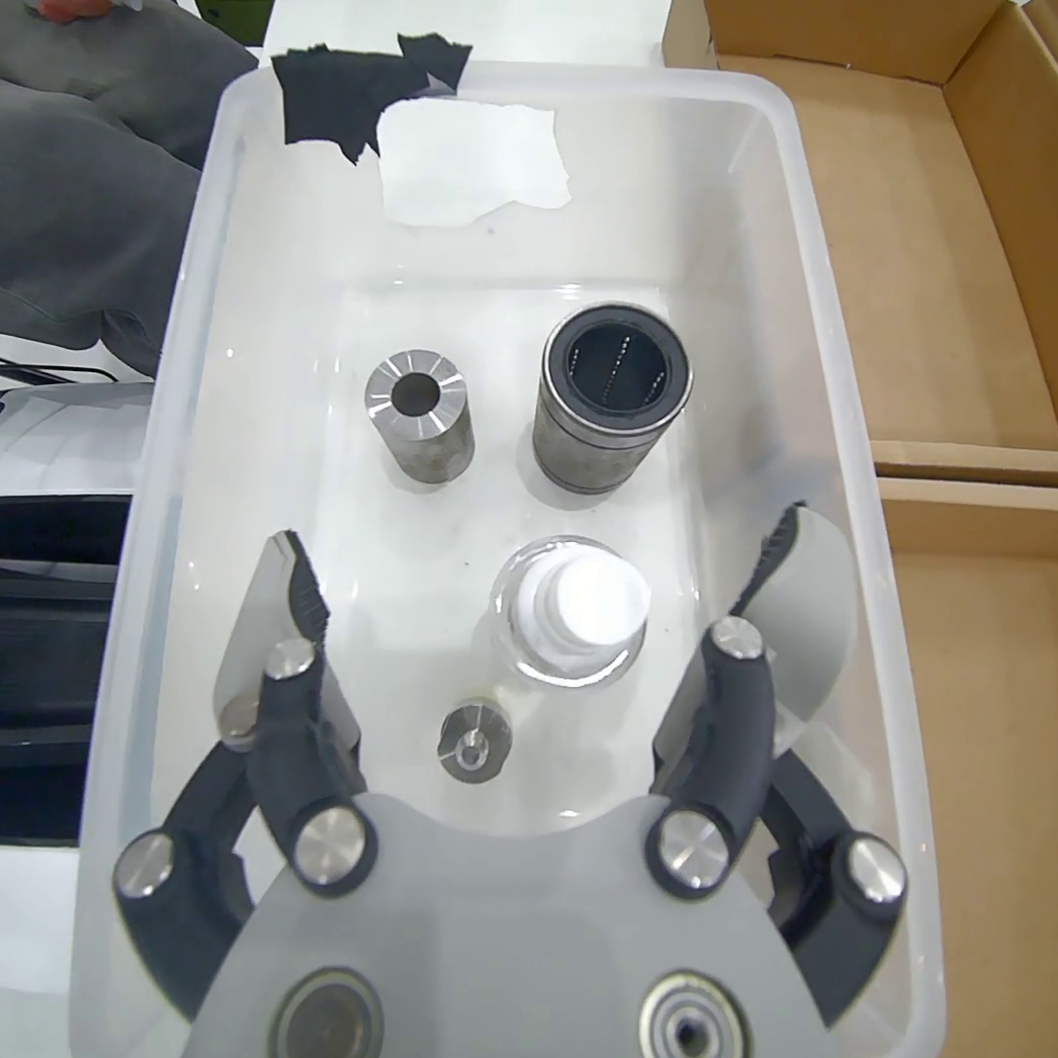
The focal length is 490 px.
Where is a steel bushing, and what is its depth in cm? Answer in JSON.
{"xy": [419, 414], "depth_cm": 18.6}
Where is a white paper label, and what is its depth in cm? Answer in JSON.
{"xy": [467, 168], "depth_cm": 19.0}
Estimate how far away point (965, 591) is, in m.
0.216
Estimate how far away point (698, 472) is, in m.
0.226
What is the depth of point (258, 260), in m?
0.173
